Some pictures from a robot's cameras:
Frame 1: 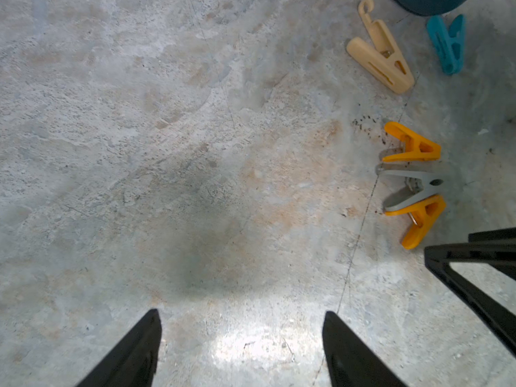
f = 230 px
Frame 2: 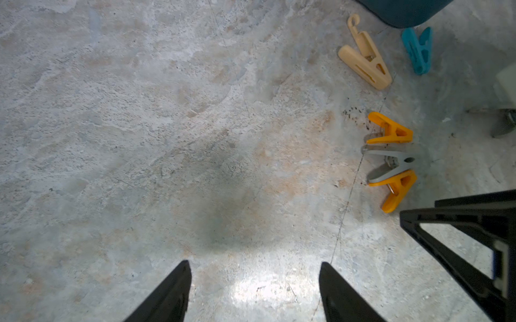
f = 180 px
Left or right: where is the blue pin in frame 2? right
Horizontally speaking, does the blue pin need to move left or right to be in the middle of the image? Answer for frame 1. left
